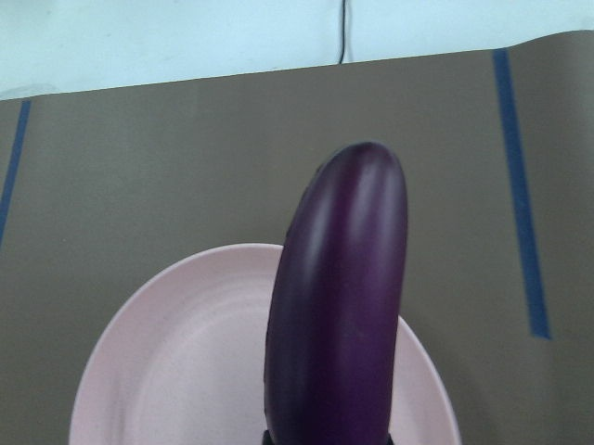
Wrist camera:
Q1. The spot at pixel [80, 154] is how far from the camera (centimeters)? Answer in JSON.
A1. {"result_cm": 37.0}

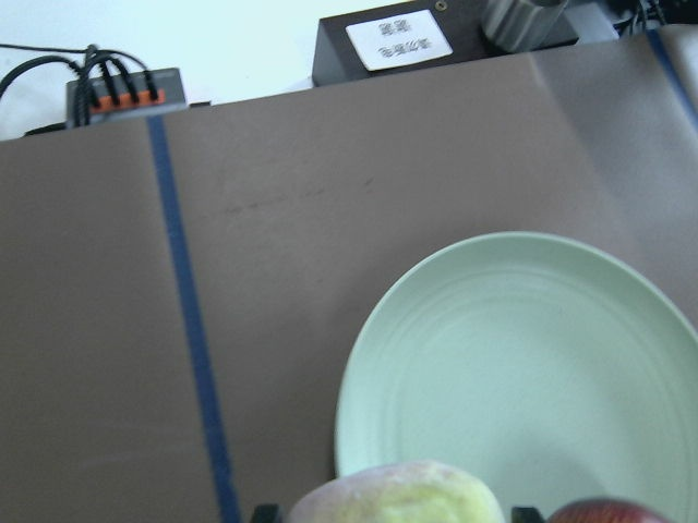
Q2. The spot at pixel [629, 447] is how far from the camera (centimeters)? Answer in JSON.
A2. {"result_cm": 29.3}

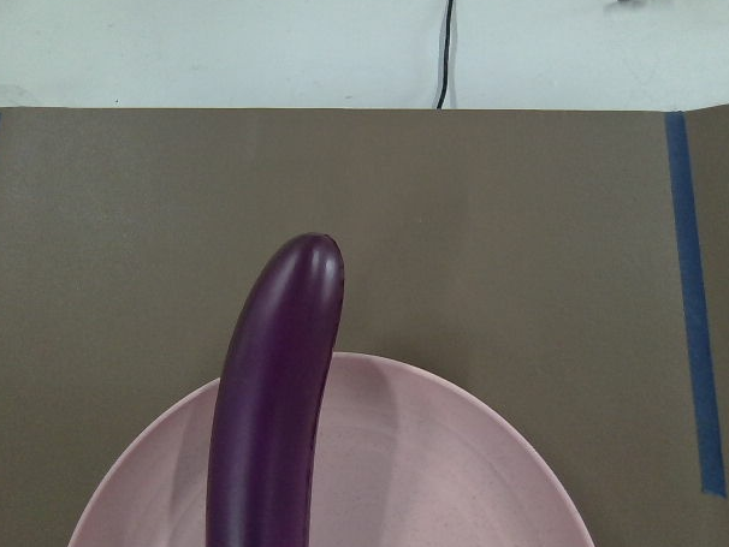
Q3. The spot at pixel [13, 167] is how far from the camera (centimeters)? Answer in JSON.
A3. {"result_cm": 34.4}

